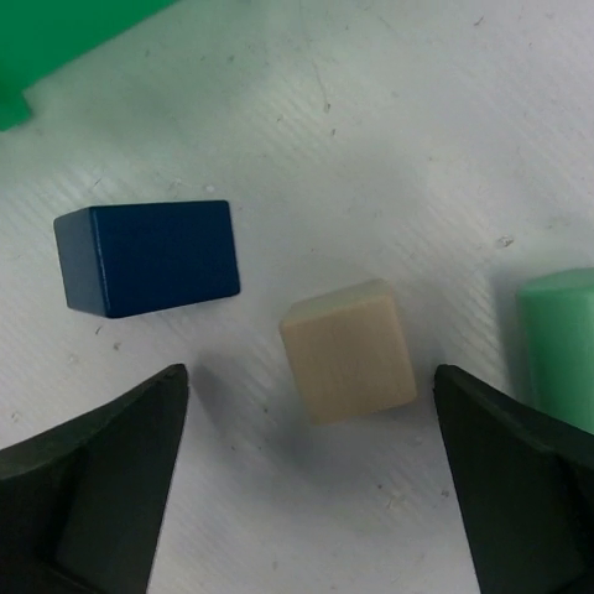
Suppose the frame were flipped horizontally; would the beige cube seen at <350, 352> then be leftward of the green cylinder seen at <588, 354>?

No

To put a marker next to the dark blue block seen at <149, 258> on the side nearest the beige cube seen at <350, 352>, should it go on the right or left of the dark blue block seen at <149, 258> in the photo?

Right

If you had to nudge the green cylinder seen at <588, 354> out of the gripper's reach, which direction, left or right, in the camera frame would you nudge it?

Right

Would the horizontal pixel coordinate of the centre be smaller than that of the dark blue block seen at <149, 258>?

No

